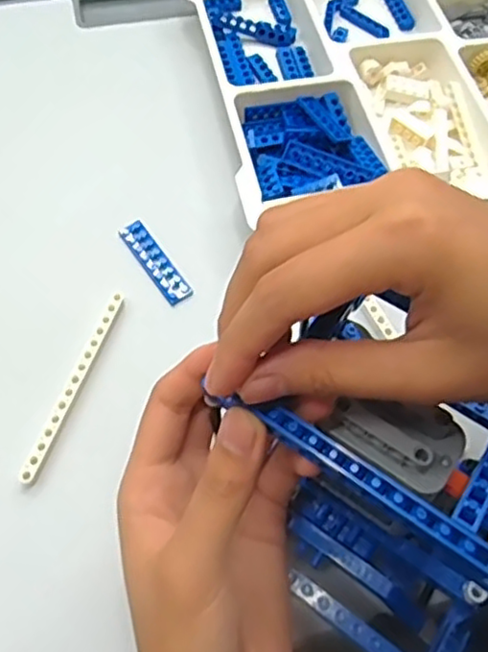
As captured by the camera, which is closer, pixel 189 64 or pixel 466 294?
pixel 466 294

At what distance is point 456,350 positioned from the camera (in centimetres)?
19.8

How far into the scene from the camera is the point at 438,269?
18.6cm

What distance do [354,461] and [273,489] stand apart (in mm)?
65

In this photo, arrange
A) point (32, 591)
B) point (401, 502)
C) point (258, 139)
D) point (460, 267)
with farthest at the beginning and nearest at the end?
point (258, 139) → point (32, 591) → point (401, 502) → point (460, 267)

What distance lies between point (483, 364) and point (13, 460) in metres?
0.275

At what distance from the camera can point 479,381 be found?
0.661 feet

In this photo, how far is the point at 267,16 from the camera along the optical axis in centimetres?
52.0

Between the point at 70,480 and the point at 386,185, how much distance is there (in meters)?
0.254

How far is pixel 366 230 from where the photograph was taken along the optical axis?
188mm

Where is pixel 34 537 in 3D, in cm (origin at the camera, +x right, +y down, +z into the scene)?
(-11.2, 11.1, 35.7)

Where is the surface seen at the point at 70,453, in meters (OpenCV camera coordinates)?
(-0.098, 0.071, 0.373)

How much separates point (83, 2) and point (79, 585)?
0.439m

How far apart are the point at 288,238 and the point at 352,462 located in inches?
3.08

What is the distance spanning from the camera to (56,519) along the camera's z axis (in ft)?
1.184

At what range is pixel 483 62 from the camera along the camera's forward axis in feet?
1.590

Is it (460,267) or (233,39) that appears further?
(233,39)

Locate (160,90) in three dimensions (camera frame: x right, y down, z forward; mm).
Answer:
(-64, -180, 481)

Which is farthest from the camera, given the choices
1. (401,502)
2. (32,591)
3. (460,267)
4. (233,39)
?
(233,39)

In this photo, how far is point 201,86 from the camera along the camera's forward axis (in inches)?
18.59

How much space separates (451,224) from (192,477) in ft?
0.473

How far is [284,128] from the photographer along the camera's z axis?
1.469 ft

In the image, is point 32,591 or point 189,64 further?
point 189,64
